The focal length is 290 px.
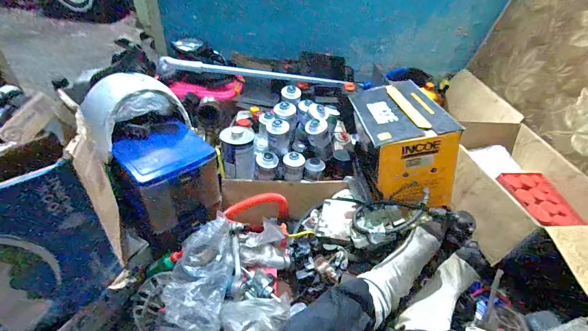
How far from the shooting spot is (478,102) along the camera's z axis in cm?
115.2

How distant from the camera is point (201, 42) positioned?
1125mm

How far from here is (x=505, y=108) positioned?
1069 mm

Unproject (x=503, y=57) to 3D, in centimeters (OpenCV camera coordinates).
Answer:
(79.8, -41.2, 111.5)

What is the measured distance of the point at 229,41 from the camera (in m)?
1.16

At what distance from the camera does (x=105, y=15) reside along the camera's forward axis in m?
2.15

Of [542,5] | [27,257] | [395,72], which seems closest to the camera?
[27,257]

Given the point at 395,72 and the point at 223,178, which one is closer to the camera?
the point at 223,178

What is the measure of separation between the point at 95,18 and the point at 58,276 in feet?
7.50

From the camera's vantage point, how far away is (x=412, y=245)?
651 mm

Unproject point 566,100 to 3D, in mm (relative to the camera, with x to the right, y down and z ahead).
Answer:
(826, -196, 888)

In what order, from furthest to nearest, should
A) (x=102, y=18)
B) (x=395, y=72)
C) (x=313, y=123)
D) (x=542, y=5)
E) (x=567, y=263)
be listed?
(x=102, y=18), (x=395, y=72), (x=542, y=5), (x=313, y=123), (x=567, y=263)

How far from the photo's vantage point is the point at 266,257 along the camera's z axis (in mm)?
762

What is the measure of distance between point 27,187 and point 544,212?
1.11m

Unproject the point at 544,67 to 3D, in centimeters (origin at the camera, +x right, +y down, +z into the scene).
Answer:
(81.8, -32.0, 95.6)

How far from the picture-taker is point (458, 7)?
1.19 metres

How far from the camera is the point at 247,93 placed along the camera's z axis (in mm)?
1161

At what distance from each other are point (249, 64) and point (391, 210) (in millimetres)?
799

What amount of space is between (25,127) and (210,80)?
0.56 m

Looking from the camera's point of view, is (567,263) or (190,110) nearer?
(567,263)

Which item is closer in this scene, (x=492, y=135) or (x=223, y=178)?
(x=223, y=178)

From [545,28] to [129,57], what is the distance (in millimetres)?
1404

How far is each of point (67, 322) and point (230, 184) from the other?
1.509 feet
